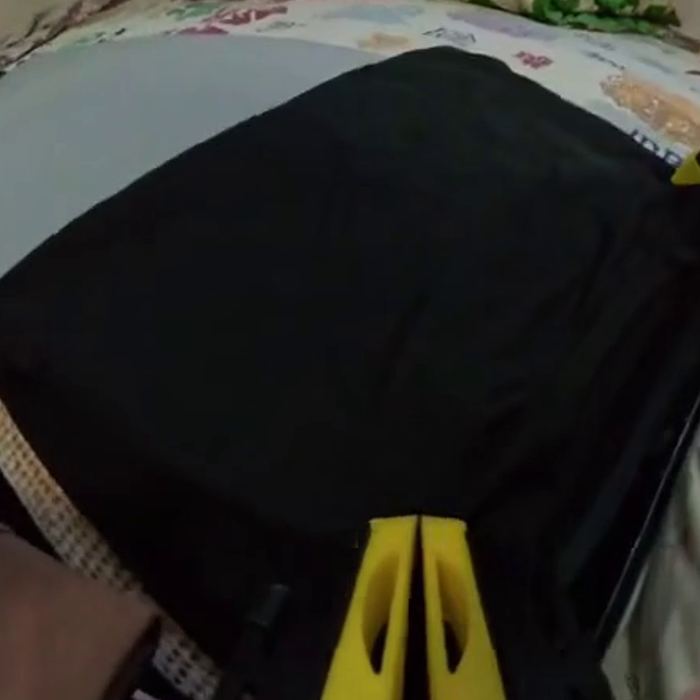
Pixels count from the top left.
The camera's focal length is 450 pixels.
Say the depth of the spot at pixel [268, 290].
About 32.0 cm.
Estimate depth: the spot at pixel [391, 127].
Roughly 45.1 cm from the viewpoint.
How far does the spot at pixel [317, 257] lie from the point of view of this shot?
33.6 cm, roughly.
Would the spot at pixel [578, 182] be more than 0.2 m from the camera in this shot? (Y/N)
Y.
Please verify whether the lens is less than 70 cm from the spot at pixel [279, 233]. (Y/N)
Y.
